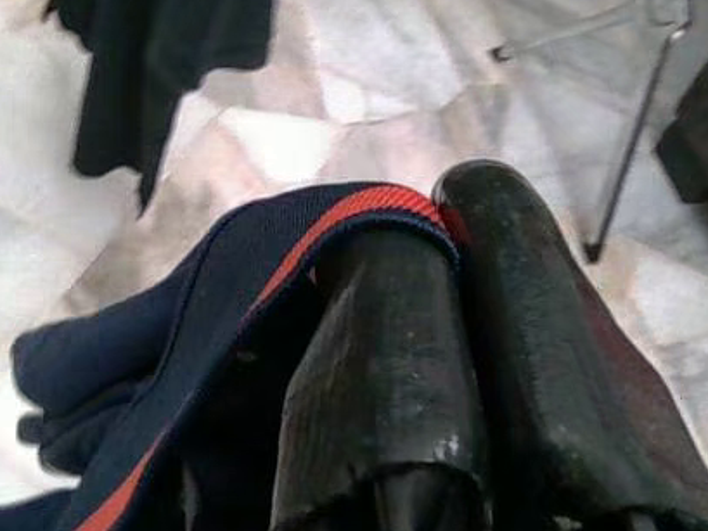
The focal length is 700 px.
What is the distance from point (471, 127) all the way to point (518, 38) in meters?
0.265

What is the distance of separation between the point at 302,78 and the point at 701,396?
731 millimetres

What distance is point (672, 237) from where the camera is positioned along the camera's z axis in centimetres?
114.6

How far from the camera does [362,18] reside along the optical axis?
1146mm

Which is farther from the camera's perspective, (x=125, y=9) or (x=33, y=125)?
(x=33, y=125)

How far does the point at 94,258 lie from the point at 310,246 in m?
0.797

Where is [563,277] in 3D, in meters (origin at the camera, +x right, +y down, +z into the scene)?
(0.021, 0.001, 0.070)

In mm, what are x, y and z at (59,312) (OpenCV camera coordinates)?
(-330, 53, 774)

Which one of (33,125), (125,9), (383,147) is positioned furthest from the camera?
(383,147)

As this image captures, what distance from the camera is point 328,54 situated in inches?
42.57

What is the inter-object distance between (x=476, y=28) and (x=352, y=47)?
26.4 centimetres

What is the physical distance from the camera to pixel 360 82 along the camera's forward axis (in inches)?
42.42

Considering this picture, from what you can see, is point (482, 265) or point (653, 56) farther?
point (653, 56)

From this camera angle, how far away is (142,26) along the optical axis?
572mm

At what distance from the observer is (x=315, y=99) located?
103.0cm

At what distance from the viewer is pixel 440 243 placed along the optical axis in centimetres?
7.4

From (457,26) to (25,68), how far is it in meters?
0.715

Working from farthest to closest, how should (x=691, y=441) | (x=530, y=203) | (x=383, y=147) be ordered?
(x=383, y=147) > (x=530, y=203) > (x=691, y=441)

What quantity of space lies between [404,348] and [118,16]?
0.581 metres

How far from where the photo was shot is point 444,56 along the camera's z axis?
116.8 cm

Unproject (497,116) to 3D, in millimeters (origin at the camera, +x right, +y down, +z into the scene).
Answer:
(235, -243, 1142)

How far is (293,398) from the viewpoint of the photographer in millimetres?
65

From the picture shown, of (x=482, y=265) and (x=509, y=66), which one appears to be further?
(x=509, y=66)
